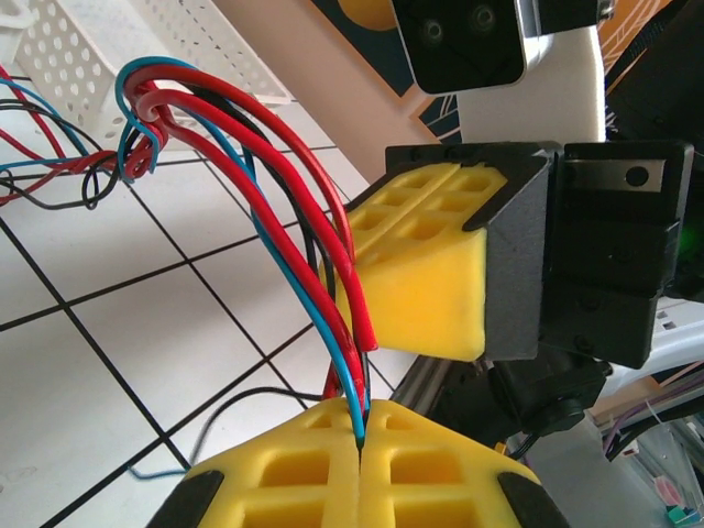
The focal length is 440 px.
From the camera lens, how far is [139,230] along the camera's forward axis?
332 millimetres

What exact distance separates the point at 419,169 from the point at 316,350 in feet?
0.867

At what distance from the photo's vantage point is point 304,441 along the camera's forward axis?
0.242 ft

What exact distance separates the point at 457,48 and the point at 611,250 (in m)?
0.077

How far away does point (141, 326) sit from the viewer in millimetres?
285

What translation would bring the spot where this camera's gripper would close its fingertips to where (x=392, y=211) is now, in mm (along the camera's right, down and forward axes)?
(10, -50, 29)

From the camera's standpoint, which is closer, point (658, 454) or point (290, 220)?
point (290, 220)

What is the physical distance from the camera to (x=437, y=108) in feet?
2.204

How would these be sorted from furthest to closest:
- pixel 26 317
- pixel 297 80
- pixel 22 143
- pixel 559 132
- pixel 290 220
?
1. pixel 297 80
2. pixel 290 220
3. pixel 22 143
4. pixel 26 317
5. pixel 559 132

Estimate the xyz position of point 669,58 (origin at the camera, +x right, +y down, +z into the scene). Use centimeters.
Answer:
(12.5, -8.1, 16.9)

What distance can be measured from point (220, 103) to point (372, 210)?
5.6 cm

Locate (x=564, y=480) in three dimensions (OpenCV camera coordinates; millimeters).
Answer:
(263, 261, 527)

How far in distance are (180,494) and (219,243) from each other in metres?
0.338

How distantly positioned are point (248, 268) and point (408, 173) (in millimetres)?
269

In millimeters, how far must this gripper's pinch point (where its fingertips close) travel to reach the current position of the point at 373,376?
322

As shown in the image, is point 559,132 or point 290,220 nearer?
point 559,132

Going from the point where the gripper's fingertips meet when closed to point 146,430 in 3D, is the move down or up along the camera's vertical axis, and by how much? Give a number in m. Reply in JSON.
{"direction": "down", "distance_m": 0.060}

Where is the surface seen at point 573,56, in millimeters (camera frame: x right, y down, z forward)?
(68, -64, 130)

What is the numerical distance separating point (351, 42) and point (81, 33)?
48.7 centimetres

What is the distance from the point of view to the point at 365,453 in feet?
0.229

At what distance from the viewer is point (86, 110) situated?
0.322m

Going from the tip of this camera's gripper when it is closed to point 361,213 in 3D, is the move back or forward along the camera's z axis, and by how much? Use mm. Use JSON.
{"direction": "forward", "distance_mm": 34}

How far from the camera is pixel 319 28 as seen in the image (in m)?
0.712

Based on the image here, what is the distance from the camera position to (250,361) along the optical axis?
0.326 metres

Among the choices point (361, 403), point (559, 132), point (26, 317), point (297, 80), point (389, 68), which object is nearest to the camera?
point (361, 403)

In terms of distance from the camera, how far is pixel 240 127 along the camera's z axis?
0.079 m

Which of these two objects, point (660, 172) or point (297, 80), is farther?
point (297, 80)
